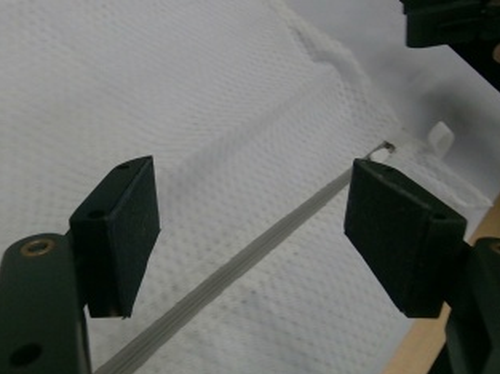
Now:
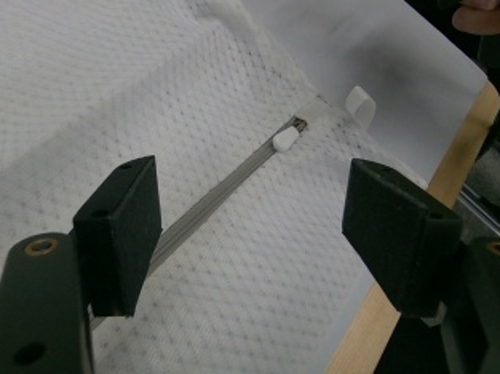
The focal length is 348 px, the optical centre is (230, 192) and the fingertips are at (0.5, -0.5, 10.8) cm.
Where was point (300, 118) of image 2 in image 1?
[389, 143]
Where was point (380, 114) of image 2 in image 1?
[455, 146]
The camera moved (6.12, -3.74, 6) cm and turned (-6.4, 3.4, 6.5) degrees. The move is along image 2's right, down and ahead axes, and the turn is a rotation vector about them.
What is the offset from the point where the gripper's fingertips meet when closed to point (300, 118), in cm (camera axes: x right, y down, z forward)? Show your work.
Same point in image 1: (389, 143)
Lens distortion: small
With the camera's turn undone = (389, 143) rotated by (6.4, -3.4, -6.5) degrees = (360, 88)
Disparity in x = 360 − 300 = 60 px
Pixels from centre = 360 − 230 = 130 px
Depth = (focal length × move right − pixels from centre × move ahead) / disparity = (348 × 6.12 − 130 × 6) / 60 = (2129.76 − 780) / 60 = 1349.76 / 60 = 22.5 cm
Right of the camera = (x − centre x) × depth / focal length = (300 − 230) × 22.5 / 348 = 4.5 cm
Down from the camera = (y − centre y) × depth / focal length = (118 − 192) × 22.5 / 348 = -4.8 cm
From the fingertips = (right, down, depth) − fingertips = (4.5, -4.8, 22.5) − (0.5, -0.5, 10.8) = (4.0, -4.3, 11.7) cm
Is that point where the fingertips would close? no
